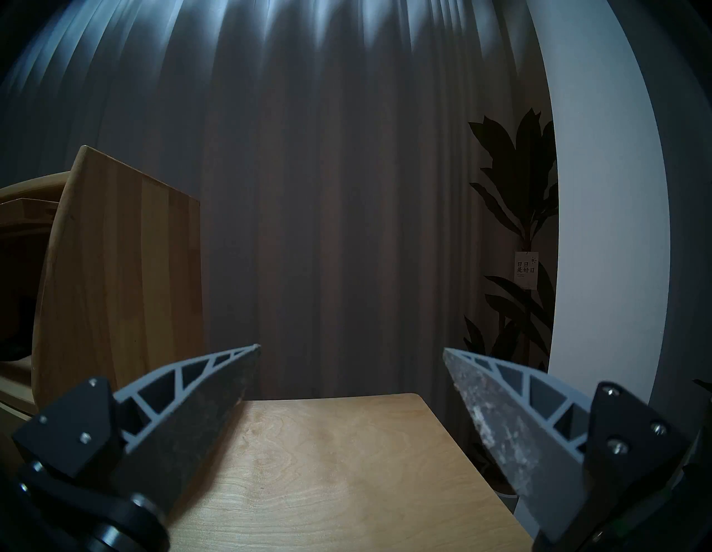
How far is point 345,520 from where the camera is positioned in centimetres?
26.0

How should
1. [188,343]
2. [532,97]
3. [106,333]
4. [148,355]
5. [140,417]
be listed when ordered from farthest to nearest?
[532,97] > [188,343] > [148,355] > [106,333] > [140,417]

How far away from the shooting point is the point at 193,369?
8.1 centimetres

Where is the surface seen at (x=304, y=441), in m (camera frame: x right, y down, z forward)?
(-0.073, 0.262, 0.400)

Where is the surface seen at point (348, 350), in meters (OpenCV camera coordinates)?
(-0.012, 0.303, 1.056)

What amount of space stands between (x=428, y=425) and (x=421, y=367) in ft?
2.27

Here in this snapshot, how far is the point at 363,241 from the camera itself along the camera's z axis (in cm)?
105.3

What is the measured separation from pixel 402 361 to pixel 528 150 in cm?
89.4

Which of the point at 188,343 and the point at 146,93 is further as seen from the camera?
the point at 146,93

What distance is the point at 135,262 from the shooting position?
301 mm

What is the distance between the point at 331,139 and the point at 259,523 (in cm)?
109.8

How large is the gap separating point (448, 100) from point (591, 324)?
1083 millimetres

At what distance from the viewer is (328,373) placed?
104.8 cm

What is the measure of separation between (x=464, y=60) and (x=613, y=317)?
1.29m

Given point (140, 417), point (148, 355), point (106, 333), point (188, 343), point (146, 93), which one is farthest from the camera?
point (146, 93)

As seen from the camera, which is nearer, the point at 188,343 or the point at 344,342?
the point at 188,343

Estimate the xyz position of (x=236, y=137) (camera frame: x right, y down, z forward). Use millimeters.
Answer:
(-448, -528, 995)

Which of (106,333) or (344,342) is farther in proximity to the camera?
(344,342)

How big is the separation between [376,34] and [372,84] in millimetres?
253

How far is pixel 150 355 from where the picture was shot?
1.069 feet

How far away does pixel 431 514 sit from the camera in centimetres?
26.3

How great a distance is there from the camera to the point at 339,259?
40.78 inches

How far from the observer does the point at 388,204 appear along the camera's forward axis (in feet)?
3.45
